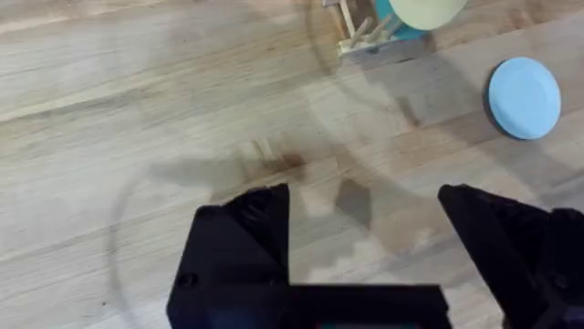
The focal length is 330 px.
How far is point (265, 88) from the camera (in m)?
0.399
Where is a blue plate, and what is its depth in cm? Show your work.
Location: (524, 90)
Endpoints: (524, 58), (524, 138)
Apparent size = 138 − 58 = 80 px
Physical size ≈ 11.2 cm
Depth = focal length × physical size / apparent size = 330 × 11.2 / 80 = 46.2 cm
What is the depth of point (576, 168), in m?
0.471
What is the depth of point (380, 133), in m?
0.421
